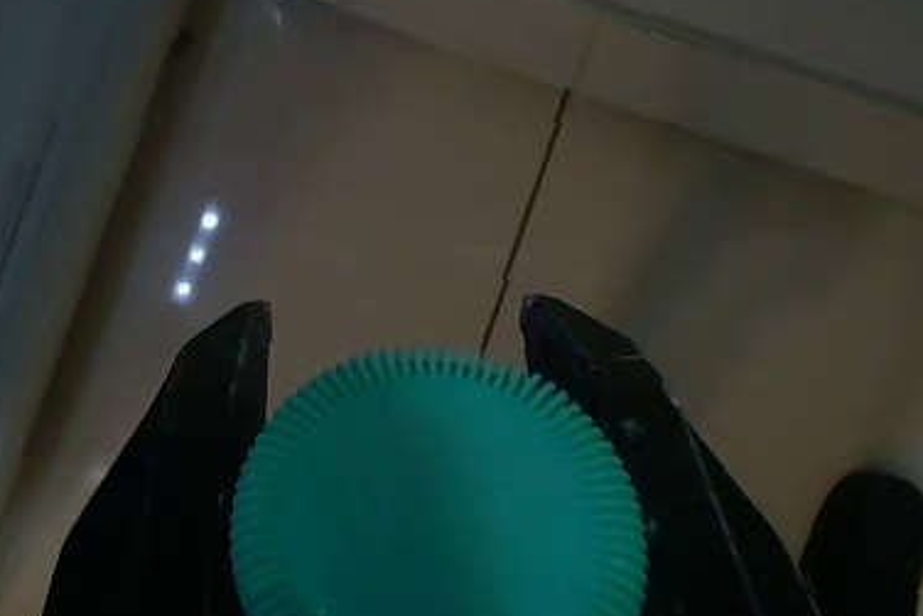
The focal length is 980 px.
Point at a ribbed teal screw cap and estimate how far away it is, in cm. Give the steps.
Position in the image: (443, 548)
Opposite edges: (234, 570), (644, 570)
Span in the image = 644 - 234 = 410 px
Actual span ≈ 2.8 cm
Distance from the camera = focal length * actual span / span in the image = 980 * 2.8 / 410 = 6.7 cm
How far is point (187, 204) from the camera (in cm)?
64.7
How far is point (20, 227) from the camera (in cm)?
48.5
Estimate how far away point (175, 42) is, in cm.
63.9
